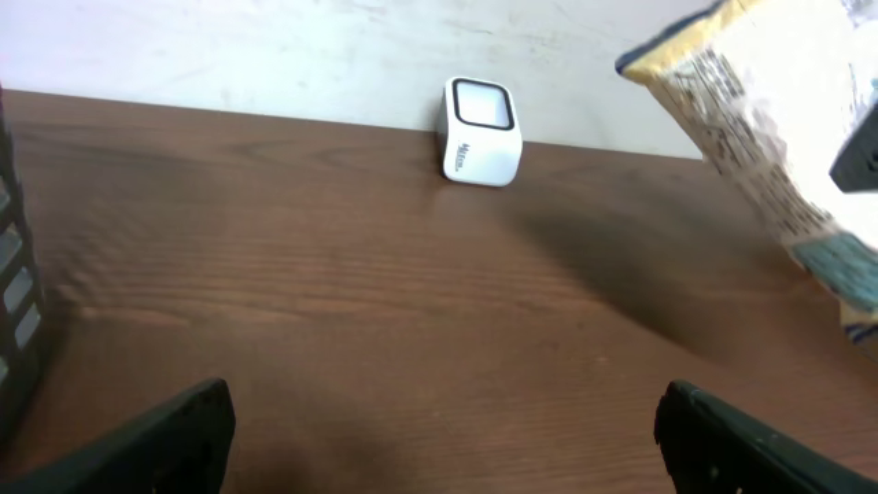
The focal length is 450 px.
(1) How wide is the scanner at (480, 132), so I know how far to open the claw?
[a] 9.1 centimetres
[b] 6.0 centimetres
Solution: [a] 9.1 centimetres
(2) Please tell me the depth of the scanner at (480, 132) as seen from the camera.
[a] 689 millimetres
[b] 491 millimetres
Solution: [b] 491 millimetres
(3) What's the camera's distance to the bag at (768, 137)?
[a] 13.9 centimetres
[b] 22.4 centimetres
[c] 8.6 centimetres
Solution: [b] 22.4 centimetres
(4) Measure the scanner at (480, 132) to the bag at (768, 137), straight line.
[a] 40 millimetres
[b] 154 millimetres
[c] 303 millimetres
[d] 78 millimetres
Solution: [c] 303 millimetres
